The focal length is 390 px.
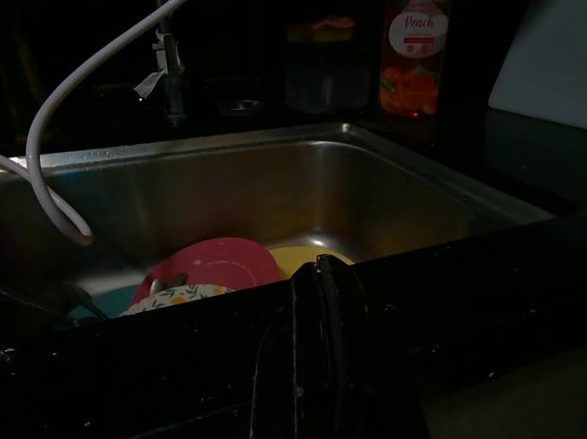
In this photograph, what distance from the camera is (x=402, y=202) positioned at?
495mm

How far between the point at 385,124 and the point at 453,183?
6.76 inches

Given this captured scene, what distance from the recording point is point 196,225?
0.602 metres

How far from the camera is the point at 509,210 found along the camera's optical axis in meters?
0.368

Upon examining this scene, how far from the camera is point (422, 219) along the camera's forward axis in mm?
465

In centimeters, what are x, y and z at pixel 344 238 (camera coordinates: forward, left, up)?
(62.2, -8.2, -2.9)

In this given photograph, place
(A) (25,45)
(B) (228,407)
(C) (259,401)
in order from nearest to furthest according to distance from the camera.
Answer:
(C) (259,401), (B) (228,407), (A) (25,45)

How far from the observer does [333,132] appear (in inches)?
24.45

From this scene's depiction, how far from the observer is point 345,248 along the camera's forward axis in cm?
62.1

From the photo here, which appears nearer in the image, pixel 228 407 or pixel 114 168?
pixel 228 407

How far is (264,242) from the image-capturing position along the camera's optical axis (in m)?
0.646

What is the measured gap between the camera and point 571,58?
531 mm

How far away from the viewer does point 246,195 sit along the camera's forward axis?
0.606 meters

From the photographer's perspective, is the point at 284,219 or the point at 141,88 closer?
the point at 141,88

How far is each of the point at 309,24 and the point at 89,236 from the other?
42.3cm

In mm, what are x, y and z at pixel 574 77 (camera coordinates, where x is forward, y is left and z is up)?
(527, -382, 193)

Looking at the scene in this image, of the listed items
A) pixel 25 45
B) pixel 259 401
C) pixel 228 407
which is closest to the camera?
pixel 259 401

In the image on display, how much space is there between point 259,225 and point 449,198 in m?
0.313

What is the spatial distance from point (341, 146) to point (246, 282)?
0.810 ft

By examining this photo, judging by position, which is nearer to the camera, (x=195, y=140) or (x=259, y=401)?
(x=259, y=401)

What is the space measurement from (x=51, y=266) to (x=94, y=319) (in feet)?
0.313

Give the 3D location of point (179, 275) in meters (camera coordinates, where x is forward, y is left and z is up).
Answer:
(0.581, 0.171, -0.083)
